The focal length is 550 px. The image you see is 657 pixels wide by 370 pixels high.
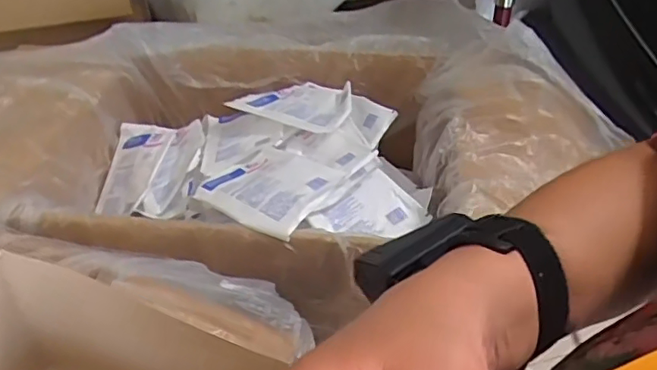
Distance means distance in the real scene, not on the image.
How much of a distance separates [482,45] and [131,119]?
24.41 inches

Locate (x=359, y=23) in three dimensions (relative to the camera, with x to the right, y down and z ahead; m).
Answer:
(0.055, -0.285, 0.976)

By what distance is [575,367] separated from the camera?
0.227 metres

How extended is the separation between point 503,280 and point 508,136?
51.6 centimetres

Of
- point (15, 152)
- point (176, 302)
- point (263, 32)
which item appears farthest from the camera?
point (263, 32)

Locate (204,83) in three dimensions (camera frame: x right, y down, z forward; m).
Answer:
(-0.221, -0.181, 0.989)

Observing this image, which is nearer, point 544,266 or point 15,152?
point 544,266

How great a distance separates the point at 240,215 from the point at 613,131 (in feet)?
1.597

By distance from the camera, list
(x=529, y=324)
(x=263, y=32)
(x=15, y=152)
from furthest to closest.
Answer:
(x=263, y=32) → (x=15, y=152) → (x=529, y=324)

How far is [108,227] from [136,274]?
102mm

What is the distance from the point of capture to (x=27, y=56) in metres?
0.911

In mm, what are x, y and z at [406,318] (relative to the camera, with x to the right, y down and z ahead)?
(28, 48, 199)

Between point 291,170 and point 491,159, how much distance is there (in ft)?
0.801

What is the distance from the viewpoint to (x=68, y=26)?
65.36 inches

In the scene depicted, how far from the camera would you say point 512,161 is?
68.3 centimetres

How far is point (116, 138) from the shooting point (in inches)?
36.77

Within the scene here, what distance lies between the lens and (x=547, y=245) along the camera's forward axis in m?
0.252

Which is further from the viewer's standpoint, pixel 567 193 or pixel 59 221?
pixel 59 221

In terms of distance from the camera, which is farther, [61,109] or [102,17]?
[102,17]

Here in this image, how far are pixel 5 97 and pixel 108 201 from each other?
0.699 ft

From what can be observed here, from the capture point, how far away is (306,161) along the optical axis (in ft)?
2.318

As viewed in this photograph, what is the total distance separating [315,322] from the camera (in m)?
0.682

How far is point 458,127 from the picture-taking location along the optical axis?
73.9 centimetres
